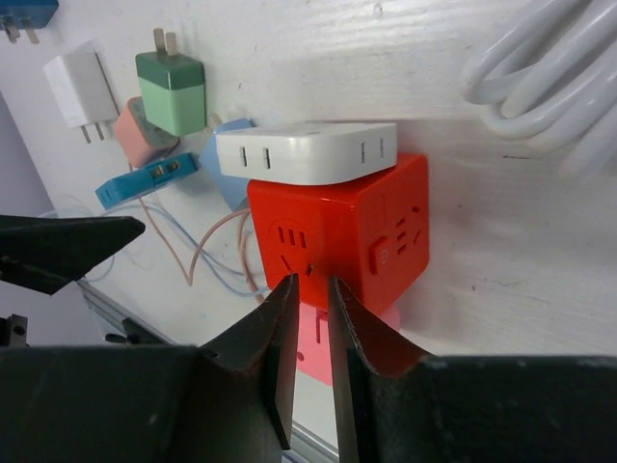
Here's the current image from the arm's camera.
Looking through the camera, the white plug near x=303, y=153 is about 12.3 centimetres away.
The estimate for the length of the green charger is 7.2 centimetres.
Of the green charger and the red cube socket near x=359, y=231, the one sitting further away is the green charger.
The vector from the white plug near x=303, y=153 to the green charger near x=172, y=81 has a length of 15.0 centimetres.
